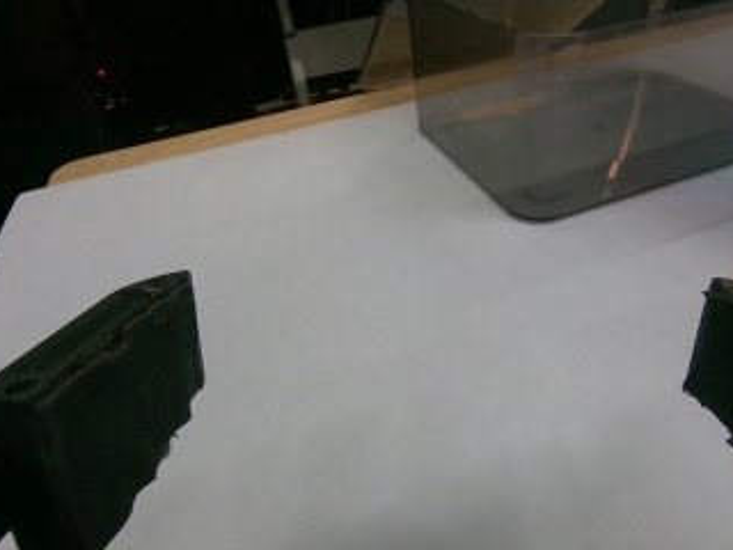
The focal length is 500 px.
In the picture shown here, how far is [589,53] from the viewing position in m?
0.214

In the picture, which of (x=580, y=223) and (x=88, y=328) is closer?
(x=88, y=328)

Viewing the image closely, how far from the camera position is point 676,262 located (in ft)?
0.753

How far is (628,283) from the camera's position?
0.735ft

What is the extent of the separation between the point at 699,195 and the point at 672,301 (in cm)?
9.5

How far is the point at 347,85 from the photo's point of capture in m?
1.713

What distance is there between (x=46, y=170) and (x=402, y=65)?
109.3 centimetres

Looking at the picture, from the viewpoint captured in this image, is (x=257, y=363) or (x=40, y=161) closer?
(x=257, y=363)

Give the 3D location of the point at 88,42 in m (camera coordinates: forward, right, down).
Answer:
(1.322, -0.720, -0.604)

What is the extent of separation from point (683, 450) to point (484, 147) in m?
0.181

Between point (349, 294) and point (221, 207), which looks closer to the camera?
point (349, 294)

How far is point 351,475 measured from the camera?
170 millimetres

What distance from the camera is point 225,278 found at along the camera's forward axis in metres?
0.261

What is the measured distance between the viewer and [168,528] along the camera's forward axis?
0.164 metres

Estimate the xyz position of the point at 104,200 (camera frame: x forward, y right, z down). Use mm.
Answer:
(342, -175, -50)

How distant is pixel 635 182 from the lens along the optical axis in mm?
267

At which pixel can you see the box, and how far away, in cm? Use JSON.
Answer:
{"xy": [621, 104], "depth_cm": 23.3}

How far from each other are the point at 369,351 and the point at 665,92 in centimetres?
19.4
